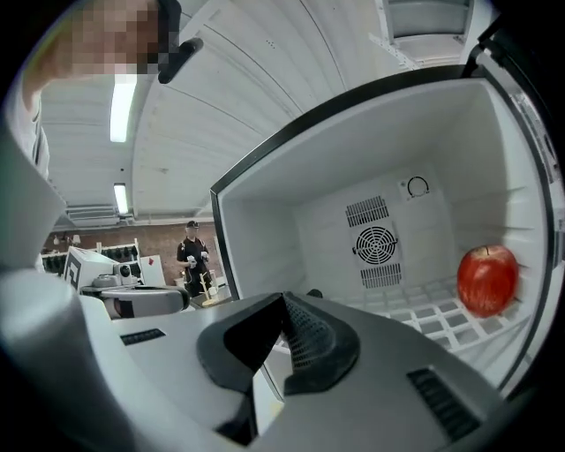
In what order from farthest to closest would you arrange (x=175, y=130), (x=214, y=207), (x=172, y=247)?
(x=172, y=247), (x=175, y=130), (x=214, y=207)

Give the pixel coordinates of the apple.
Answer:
[485, 280]

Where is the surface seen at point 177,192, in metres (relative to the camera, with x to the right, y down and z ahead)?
(-2.592, -0.865, 2.778)

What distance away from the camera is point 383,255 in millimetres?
235

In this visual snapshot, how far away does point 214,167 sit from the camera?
2.448 m

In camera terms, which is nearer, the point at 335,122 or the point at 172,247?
the point at 335,122

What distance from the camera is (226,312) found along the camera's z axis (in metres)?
0.070

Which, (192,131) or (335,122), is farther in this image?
(192,131)

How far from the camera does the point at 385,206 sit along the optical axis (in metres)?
0.231

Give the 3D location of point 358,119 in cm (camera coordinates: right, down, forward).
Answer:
(6.9, -9.6, 9.1)

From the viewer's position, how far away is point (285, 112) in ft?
5.268

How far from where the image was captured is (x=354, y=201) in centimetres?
26.6

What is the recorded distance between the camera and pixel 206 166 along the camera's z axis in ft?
7.648

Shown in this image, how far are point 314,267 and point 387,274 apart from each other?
6.68 inches

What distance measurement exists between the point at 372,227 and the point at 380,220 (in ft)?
0.072

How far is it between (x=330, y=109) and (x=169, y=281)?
15.744 feet

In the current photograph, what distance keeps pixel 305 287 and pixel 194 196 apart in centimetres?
399.7

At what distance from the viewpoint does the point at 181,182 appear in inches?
98.41
